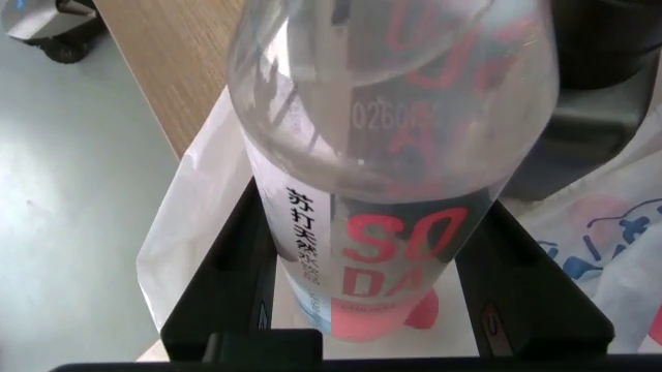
(1) closer one? the point at [310, 288] / the bag at [197, 216]
Solution: point at [310, 288]
(2) which is deeper the point at [552, 211] or the point at [574, 74]
Solution: point at [552, 211]
(3) how far is the point at [74, 339] from the bag at [197, 216] in real life
(Unit: centimetres) Leave out the unit.
Solution: 140.6
(4) distance from camera to the point at [652, 255]? (Unit: centimetres) Leave out the unit.
Solution: 13.1
(5) depth check: the point at [74, 339] vs the point at [605, 188], which is farther
Solution: point at [74, 339]
(6) Could you check if the point at [53, 328] is closer to the camera than 71 centimetres? Yes or no?
Solution: no
(7) Give the 3D distance separating the point at [552, 211] and the point at [310, 288]. (Unit: centimetres) Leave out the unit.
Solution: 13.5
